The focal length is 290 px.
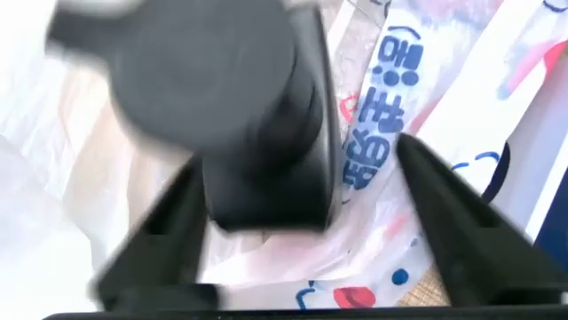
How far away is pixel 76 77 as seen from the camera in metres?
0.192

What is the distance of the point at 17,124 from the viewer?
190mm

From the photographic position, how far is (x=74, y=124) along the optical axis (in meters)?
0.187

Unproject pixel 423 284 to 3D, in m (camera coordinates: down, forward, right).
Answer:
(0.062, 0.142, 0.070)

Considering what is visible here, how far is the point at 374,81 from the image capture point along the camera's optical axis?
0.159 m

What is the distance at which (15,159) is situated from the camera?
0.186m

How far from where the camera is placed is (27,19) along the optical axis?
0.206 metres

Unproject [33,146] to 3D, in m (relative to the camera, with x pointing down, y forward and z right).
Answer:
(-0.008, 0.187, -0.162)

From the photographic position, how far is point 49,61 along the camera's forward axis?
197 millimetres

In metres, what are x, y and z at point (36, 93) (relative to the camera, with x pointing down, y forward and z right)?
(-0.044, 0.193, -0.165)

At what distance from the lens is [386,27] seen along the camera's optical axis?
0.535 ft

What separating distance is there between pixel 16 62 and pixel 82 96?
0.060m

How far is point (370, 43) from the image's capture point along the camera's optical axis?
0.165 meters
